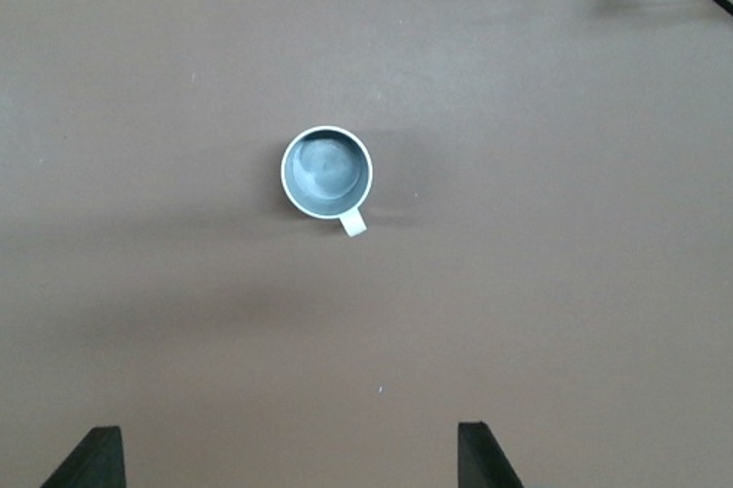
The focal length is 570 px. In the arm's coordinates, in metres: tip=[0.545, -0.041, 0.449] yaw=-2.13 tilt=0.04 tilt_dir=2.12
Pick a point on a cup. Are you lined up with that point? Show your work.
Cup: pixel (324, 164)
Where the gripper would land: (324, 217)
Error right in the picture ≈ 0.001 m
Error up in the picture ≈ 0.056 m
Picture right, in the arm's axes = (cos(yaw), sin(yaw)) = (cos(-2.13), sin(-2.13)) = (-0.531, -0.848)
Picture up, in the arm's axes = (-sin(yaw), cos(yaw)) = (0.848, -0.531)
Move = error right × picture right + error up × picture up = 0.001 × (-0.531, -0.848) + 0.056 × (0.848, -0.531) = (0.047, -0.031) m
New position = tip + move = (0.545, -0.041) + (0.047, -0.031) = (0.592, -0.072) m
Distance to move = √(0.047² + (-0.031)²) = 0.056 m
Lined up (within 0.02 m)? 0.056 ≥ 0.02, so no
